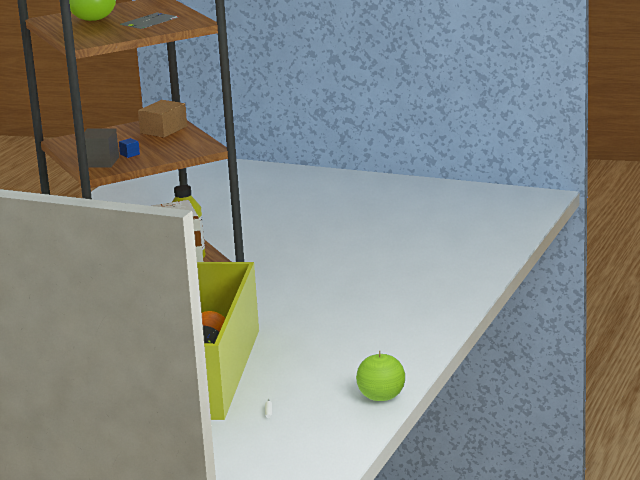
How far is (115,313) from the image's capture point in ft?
5.783

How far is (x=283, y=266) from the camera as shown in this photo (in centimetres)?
294.2

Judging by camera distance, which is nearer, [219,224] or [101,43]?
[101,43]

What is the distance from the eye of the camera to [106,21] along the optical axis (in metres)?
2.799

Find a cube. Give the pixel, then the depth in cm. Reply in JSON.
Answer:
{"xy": [129, 147], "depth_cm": 281.2}

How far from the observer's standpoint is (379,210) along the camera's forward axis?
124.61 inches

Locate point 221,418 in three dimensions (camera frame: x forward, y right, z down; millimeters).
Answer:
(2431, -143, 259)

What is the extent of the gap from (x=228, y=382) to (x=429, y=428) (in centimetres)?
115.6

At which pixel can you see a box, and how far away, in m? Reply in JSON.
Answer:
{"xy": [162, 118], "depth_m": 2.891}

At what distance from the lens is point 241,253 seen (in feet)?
9.480

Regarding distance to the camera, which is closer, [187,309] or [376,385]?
[187,309]

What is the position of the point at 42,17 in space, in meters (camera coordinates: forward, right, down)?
(2.847, -0.471, -0.378)

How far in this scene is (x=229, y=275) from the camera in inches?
105.02

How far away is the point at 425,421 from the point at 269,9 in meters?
0.925

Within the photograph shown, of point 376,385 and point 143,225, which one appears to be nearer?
point 143,225

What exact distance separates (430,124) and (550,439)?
702 mm

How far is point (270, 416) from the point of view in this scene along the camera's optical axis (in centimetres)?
242.5

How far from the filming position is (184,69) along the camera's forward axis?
3.449m

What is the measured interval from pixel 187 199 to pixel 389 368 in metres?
0.647
